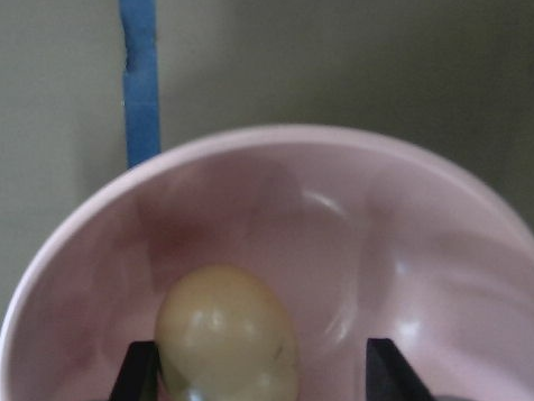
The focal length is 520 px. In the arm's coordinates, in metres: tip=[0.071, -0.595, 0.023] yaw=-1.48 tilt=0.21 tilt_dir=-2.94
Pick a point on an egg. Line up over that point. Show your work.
Egg: pixel (227, 340)
Where the gripper would land: (258, 365)
Error right in the picture ~ -0.011 m
Error up in the picture ~ 0.016 m
Picture right, in the arm's axes = (cos(yaw), sin(yaw)) = (cos(-1.48), sin(-1.48)) = (0.091, -0.996)
Picture up, in the arm's axes = (-sin(yaw), cos(yaw)) = (0.996, 0.091)
Move = error right * picture right + error up * picture up = -0.011 * (0.091, -0.996) + 0.016 * (0.996, 0.091) = (0.015, 0.012) m
Goal = tip + move = (0.071, -0.595) + (0.015, 0.012) = (0.086, -0.583) m
Distance to move = sqrt(0.015**2 + 0.012**2) = 0.019 m
Lined up to begin with (within 0.02 m)? 0.019 < 0.02, so yes
